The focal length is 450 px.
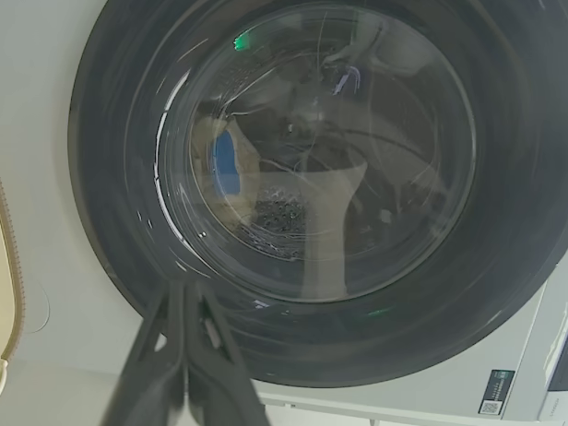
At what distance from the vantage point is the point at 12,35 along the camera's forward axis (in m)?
0.39

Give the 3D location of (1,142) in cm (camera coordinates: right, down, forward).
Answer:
(-30.0, -7.9, 43.5)

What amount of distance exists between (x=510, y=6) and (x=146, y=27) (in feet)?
0.97

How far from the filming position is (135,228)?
44.5 cm

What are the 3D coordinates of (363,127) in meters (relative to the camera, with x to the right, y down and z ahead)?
(0.076, -0.084, 0.486)

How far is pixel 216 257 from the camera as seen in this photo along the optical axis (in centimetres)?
51.7

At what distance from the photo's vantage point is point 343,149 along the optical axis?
0.49 meters

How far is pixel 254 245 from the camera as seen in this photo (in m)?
0.52

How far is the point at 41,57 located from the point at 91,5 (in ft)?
0.23

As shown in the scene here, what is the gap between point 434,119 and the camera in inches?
18.23

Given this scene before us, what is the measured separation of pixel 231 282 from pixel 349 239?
139 mm

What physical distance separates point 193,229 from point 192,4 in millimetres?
227

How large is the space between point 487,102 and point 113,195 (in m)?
0.35

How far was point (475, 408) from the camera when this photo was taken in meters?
0.52

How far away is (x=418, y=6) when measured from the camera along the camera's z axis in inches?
16.70

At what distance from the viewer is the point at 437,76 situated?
1.473ft

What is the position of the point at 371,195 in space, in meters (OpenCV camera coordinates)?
(0.085, -0.017, 0.492)

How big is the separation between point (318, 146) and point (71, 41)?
10.48 inches
